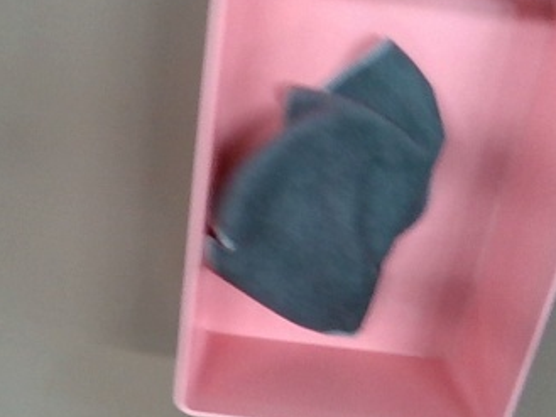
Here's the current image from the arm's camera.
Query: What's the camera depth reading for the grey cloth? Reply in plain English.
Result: The grey cloth sits 49.4 cm from the camera.
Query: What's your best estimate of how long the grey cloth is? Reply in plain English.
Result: The actual length of the grey cloth is close to 22.5 cm.
